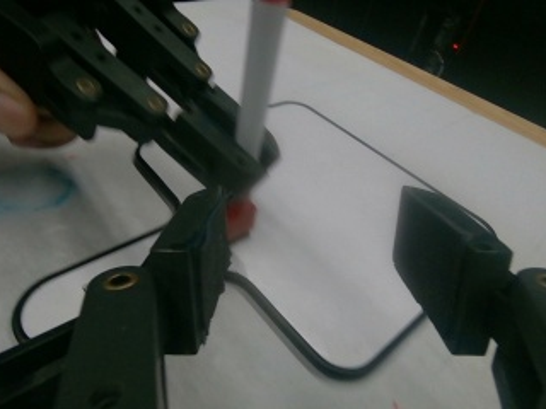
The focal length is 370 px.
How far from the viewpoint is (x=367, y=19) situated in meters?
1.475

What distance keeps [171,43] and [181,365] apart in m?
0.136

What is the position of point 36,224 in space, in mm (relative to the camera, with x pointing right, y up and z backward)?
(-127, -10, -201)

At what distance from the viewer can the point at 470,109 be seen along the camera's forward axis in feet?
1.272

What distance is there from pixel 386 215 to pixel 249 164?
127 millimetres

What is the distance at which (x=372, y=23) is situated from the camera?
4.904ft

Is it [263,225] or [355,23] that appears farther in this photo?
[355,23]

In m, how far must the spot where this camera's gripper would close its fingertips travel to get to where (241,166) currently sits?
0.043

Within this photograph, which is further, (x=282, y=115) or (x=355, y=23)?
(x=355, y=23)

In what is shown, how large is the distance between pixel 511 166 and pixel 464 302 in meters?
0.293

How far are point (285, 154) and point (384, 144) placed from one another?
94 millimetres

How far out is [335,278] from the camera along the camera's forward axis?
19.4cm

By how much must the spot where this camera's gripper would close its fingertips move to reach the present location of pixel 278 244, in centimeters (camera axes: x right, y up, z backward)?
(-0.8, -1.6, -9.5)

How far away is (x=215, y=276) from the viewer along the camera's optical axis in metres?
0.088

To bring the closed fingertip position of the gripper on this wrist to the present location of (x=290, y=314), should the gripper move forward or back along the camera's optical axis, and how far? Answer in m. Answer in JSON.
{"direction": "forward", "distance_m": 0.063}

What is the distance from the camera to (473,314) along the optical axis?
7.6 centimetres

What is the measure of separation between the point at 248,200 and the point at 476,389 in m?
0.134

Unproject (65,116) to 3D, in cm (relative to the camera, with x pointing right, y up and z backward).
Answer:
(-7.8, 3.3, -14.1)

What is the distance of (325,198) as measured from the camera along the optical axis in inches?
9.52

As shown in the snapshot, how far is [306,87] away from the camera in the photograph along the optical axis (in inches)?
14.57

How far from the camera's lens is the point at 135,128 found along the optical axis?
5.43 inches

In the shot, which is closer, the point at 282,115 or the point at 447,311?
the point at 447,311

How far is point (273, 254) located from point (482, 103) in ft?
1.285

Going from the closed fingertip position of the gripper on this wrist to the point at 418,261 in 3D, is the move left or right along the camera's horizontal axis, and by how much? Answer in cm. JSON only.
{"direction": "right", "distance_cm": 2.5}

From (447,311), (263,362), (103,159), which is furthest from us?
(103,159)

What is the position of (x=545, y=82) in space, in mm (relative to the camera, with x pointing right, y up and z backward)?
(1072, 481, -1420)

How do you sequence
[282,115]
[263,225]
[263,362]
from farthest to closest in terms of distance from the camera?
[282,115] > [263,225] > [263,362]
